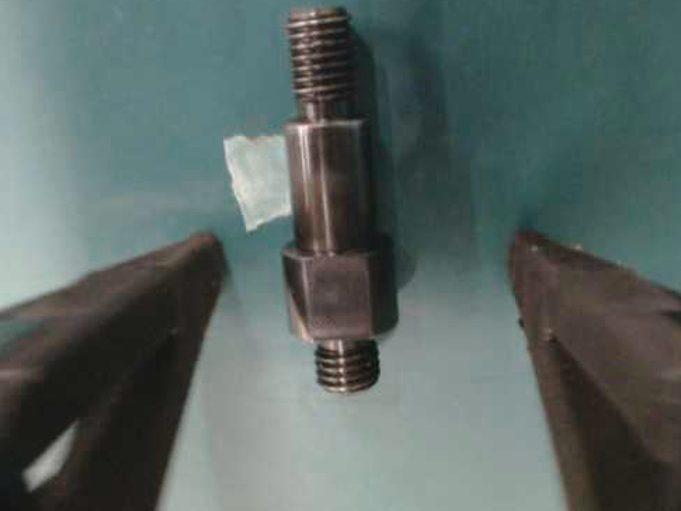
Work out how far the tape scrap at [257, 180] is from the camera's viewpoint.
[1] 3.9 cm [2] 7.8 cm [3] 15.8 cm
3

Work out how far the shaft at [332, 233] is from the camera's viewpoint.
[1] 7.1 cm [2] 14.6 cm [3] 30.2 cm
2

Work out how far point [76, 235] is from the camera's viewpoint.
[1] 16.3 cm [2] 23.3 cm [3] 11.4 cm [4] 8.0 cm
1

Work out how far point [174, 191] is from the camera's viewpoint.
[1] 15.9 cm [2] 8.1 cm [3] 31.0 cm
1

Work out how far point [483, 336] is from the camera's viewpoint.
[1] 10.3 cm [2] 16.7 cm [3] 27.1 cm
2

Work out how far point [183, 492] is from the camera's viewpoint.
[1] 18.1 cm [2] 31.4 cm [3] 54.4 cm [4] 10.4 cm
1

